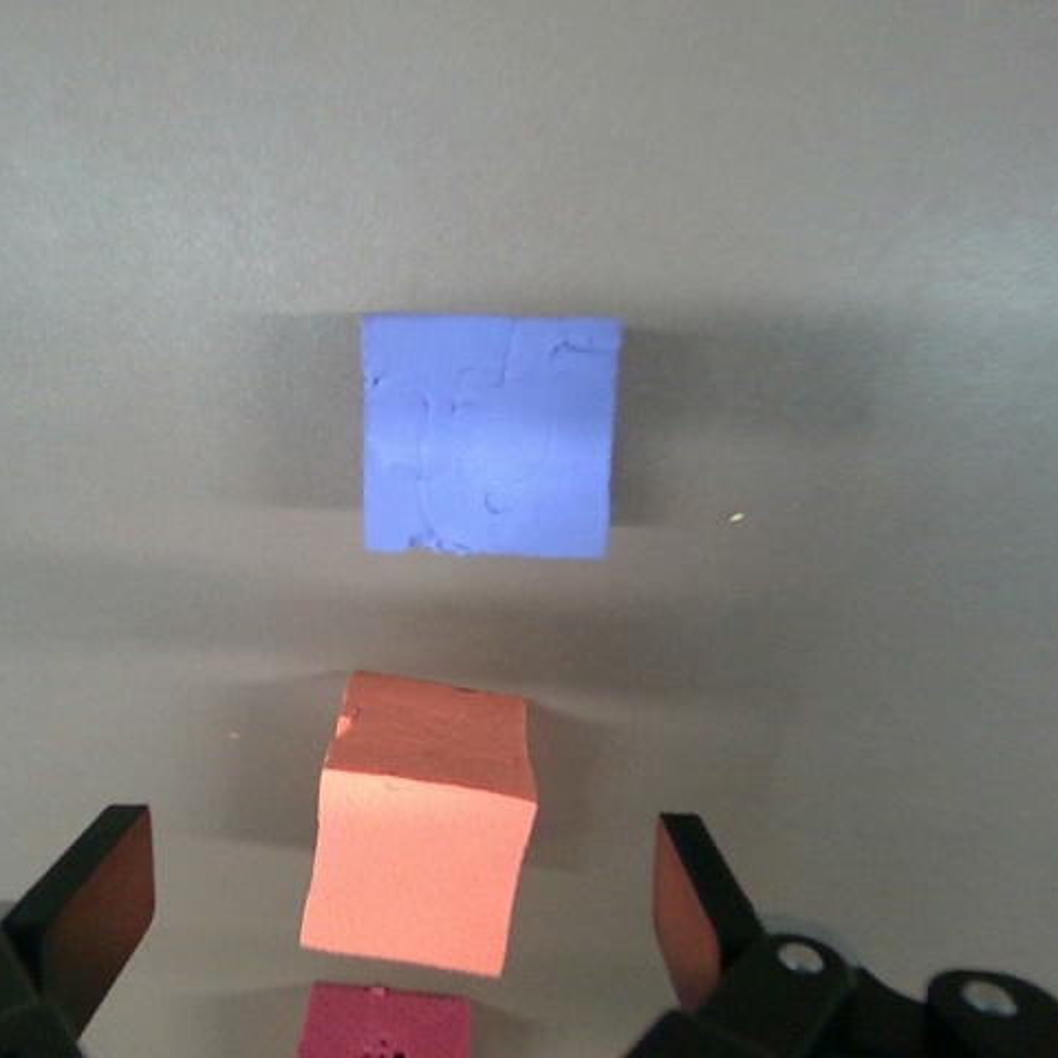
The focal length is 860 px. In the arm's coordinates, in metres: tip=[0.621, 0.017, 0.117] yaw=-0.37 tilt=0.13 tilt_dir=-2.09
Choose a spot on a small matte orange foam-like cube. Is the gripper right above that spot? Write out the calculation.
Small matte orange foam-like cube: at (424, 783)
Where the gripper would land: (434, 643)
Gap right in the picture ≈ -0.001 m
Gap up in the picture ≈ -0.021 m
Picture right, in the arm's axes = (cos(yaw), sin(yaw)) = (cos(-0.37), sin(-0.37)) = (0.932, -0.362)
Picture up, in the arm's axes = (-sin(yaw), cos(yaw)) = (0.362, 0.932)
Move = gap right × picture right + gap up × picture up = -0.001 × (0.932, -0.362) + (-0.021) × (0.362, 0.932) = (-0.009, -0.019) m
Target = tip + move = (0.621, 0.017) + (-0.009, -0.019) = (0.612, -0.002) m
Length of the move = √((-0.009)² + (-0.019)²) = 0.021 m
Lined up (within 0.02 m)? 0.021 ≥ 0.02, so no
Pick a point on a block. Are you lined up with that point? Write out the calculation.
Block: at (488, 408)
Where the gripper would land: (434, 643)
Gap right in the picture ≈ 0.019 m
Gap up in the picture ≈ 0.081 m
Picture right, in the arm's axes = (cos(yaw), sin(yaw)) = (cos(-0.37), sin(-0.37)) = (0.932, -0.362)
Picture up, in the arm's axes = (-sin(yaw), cos(yaw)) = (0.362, 0.932)
Move = gap right × picture right + gap up × picture up = 0.019 × (0.932, -0.362) + 0.081 × (0.362, 0.932) = (0.047, 0.069) m
Target = tip + move = (0.621, 0.017) + (0.047, 0.069) = (0.668, 0.086) m
Length of the move = √(0.047² + 0.069²) = 0.083 m
Lined up (within 0.02 m)? 0.083 ≥ 0.02, so no
